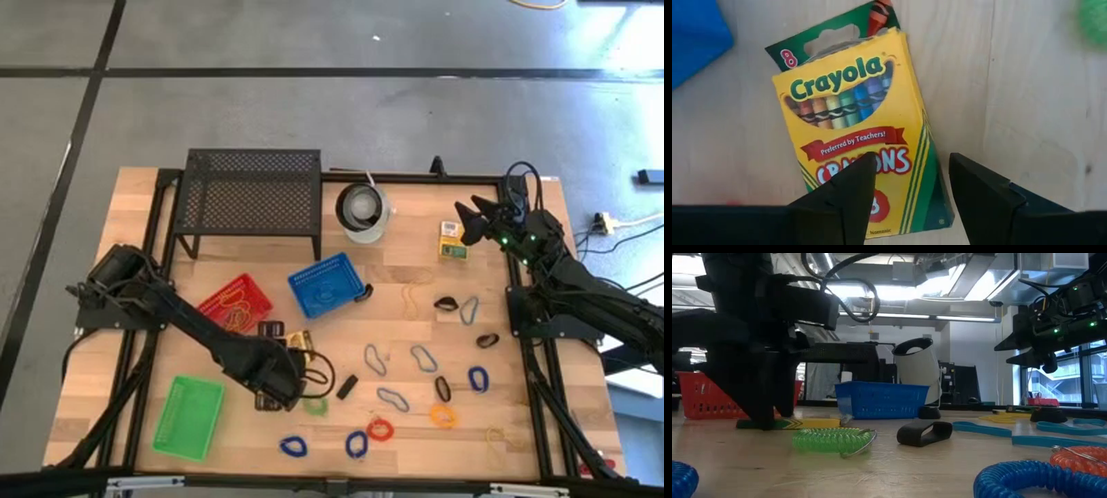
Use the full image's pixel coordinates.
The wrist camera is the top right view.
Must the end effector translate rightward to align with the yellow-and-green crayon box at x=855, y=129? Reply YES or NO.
NO

